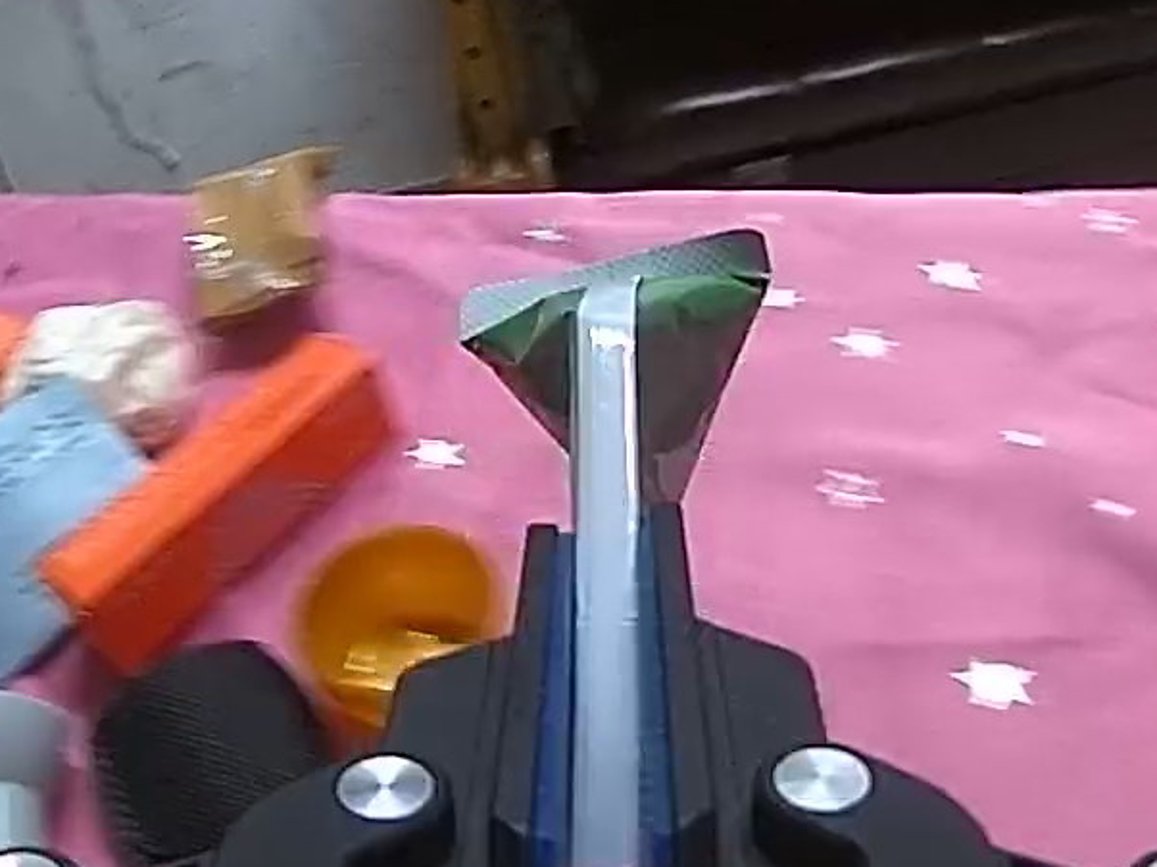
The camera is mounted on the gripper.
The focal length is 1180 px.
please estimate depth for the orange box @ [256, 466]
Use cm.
24.7 centimetres.

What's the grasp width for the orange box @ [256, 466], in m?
0.032 metres.

